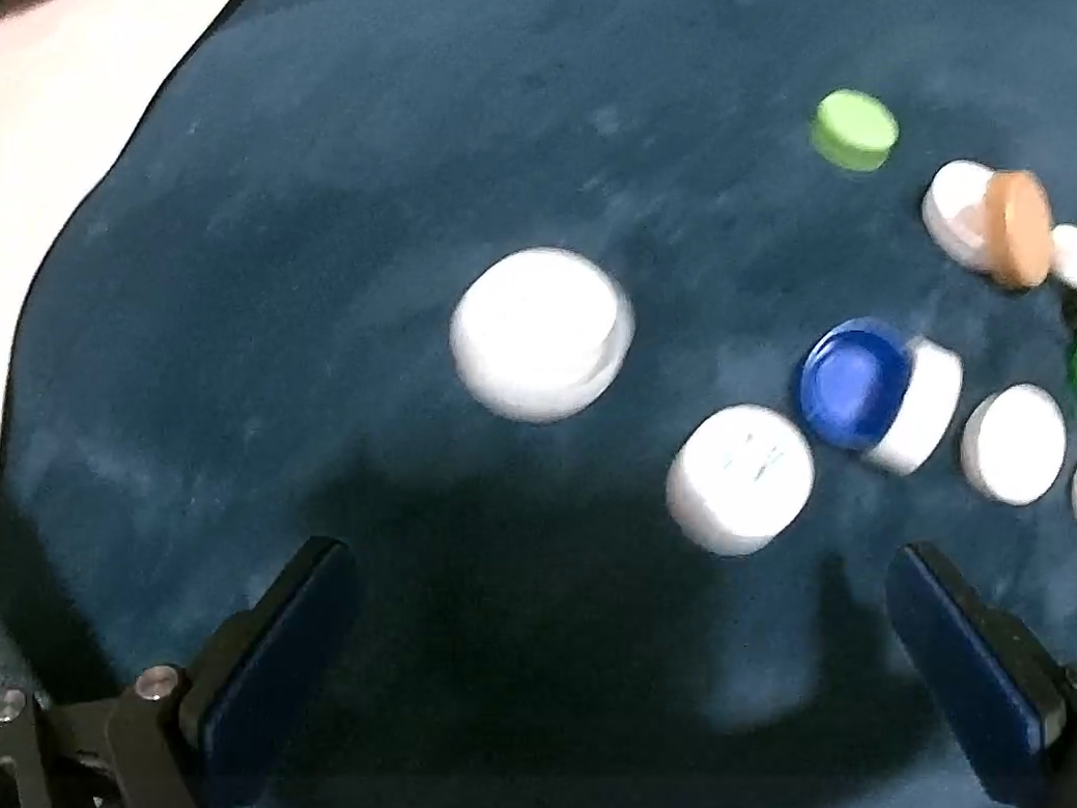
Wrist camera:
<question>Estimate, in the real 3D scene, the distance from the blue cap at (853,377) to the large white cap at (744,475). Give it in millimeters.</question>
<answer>About 42 mm</answer>
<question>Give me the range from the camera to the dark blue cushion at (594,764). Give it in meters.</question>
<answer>About 0.123 m</answer>
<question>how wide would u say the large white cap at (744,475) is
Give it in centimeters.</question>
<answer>About 3.5 cm</answer>
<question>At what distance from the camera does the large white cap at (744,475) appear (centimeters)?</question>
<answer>About 13.7 cm</answer>
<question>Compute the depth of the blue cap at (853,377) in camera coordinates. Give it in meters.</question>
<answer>About 0.156 m</answer>
